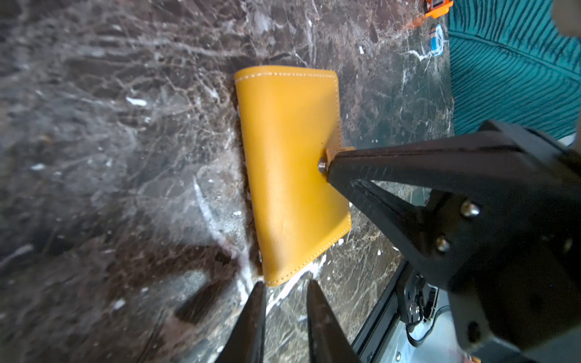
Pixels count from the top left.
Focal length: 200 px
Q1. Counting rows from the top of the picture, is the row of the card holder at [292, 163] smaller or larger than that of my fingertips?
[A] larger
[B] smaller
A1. B

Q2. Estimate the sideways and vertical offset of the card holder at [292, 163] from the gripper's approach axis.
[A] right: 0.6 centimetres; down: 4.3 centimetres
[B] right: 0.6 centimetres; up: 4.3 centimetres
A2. B

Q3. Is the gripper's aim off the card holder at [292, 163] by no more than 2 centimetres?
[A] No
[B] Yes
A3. A

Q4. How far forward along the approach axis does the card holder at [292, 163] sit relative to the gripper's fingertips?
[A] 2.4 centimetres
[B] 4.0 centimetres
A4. B

